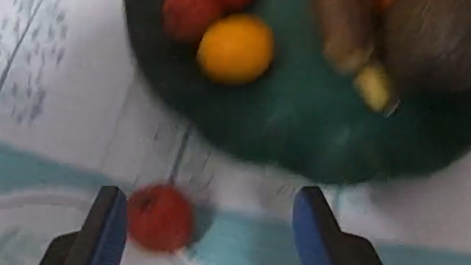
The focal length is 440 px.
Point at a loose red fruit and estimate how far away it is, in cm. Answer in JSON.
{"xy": [161, 215], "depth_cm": 17.9}
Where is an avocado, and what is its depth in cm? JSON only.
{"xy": [437, 33], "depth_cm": 17.5}
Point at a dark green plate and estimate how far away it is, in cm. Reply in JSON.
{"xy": [280, 119], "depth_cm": 21.5}
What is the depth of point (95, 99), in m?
0.244
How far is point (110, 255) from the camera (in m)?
0.093
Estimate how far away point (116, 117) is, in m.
0.236
